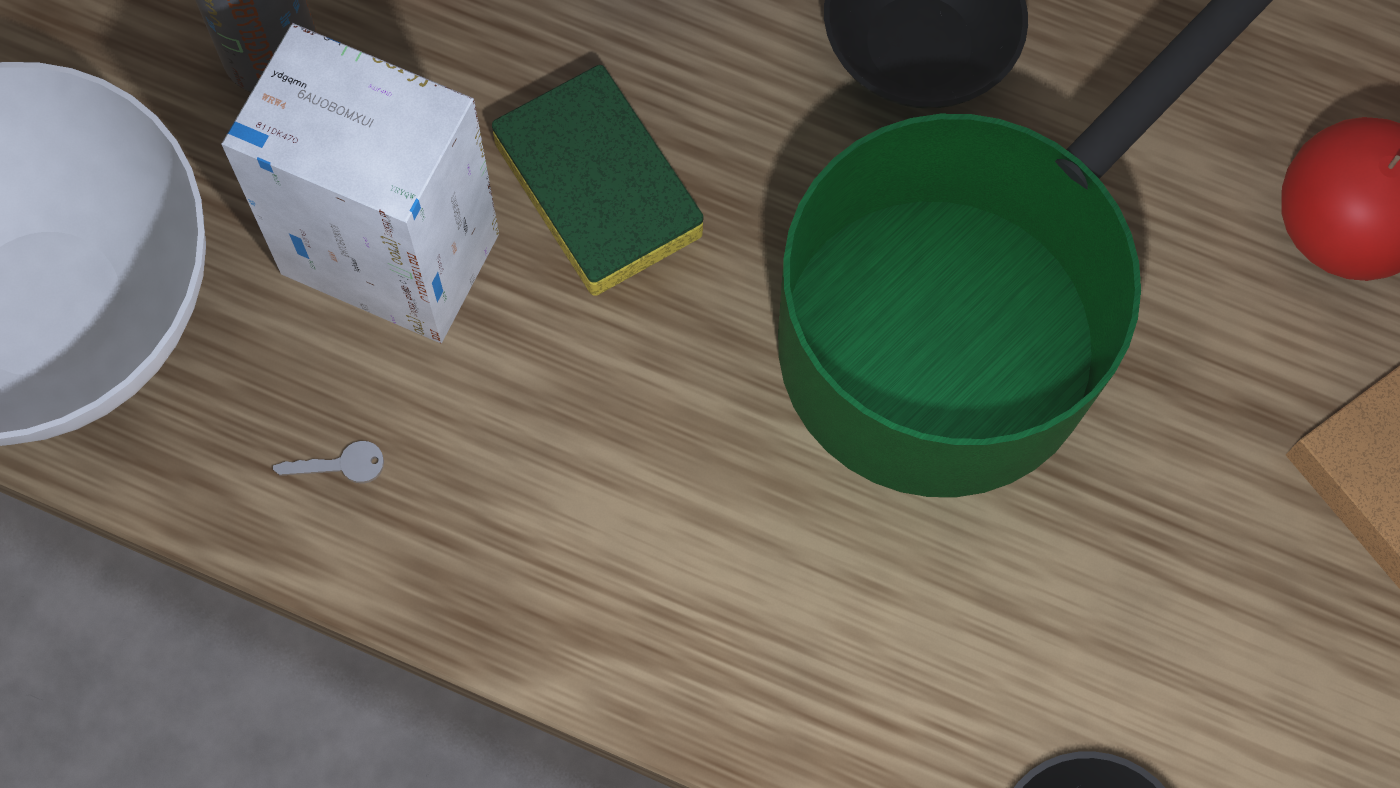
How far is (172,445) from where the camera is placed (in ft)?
3.399

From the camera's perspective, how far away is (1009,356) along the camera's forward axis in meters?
1.055

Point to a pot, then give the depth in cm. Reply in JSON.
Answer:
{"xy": [971, 284], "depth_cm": 106.8}

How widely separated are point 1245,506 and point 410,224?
1.452 feet

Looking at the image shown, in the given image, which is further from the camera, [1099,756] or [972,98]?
[972,98]

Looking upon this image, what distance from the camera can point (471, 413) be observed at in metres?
1.044

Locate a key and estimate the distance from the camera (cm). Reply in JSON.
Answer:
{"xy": [347, 463], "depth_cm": 103.1}

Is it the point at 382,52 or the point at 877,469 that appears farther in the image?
the point at 382,52

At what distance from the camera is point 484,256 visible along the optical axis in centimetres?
106.6

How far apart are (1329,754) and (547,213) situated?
472mm

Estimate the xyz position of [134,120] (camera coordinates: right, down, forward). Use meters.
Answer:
(-0.283, -0.137, 1.025)

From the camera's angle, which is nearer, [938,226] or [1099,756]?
[1099,756]

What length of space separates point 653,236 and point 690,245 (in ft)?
0.105

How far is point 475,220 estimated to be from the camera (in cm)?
102.0

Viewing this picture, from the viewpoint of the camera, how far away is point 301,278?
1.057m

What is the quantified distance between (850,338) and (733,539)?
0.123 metres

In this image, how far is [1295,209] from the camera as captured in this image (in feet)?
3.407

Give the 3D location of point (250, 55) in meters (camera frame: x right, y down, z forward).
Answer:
(-0.231, -0.174, 1.055)

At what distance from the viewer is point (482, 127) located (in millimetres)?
1097
